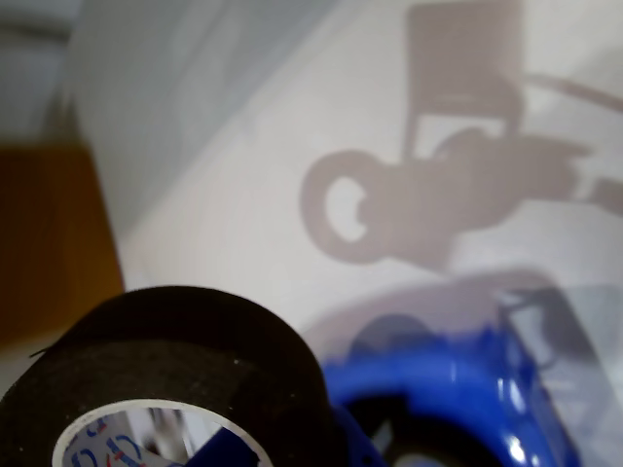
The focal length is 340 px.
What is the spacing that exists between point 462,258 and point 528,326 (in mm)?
42

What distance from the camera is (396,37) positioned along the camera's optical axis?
162mm

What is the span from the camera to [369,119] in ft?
0.602

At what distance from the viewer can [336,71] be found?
0.186m

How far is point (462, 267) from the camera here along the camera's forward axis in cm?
17.4

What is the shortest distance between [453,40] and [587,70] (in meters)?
0.053

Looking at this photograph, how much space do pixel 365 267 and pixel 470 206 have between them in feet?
0.242

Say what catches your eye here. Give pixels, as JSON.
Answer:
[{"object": "bin", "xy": [439, 388]}, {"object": "held roll", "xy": [175, 370]}]

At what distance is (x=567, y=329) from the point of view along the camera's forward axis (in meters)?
0.149

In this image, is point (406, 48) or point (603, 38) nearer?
point (603, 38)

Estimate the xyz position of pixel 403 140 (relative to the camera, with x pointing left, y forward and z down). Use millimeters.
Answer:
(-48, 175, -51)

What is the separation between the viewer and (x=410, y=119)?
170 mm

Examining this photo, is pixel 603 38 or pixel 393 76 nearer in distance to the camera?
pixel 603 38

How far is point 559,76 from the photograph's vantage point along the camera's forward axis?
12.8 cm

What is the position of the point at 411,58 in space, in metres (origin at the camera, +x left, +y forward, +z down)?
(-0.048, 0.161, -0.085)

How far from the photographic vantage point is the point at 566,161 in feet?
0.439

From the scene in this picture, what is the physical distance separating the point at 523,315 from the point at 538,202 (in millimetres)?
54
